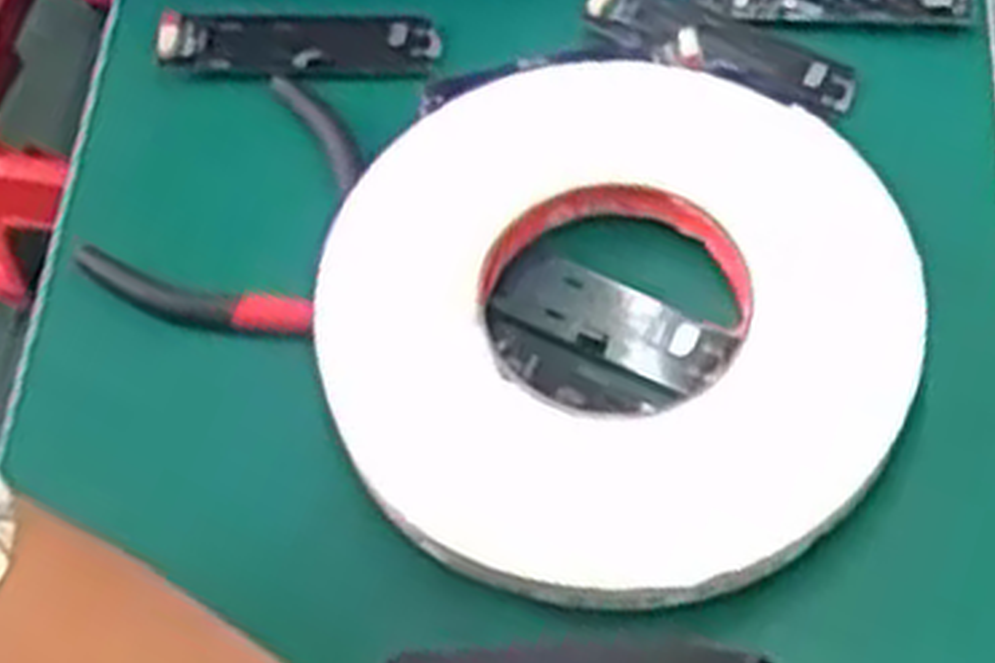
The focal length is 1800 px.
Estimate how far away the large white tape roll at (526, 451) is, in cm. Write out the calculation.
Edges: (311, 335), (927, 335)
Physical size: about 17.9 cm
Apparent size = 927 - 311 = 616 px
Depth = focal length * physical size / apparent size = 1800 * 17.9 / 616 = 52.3 cm
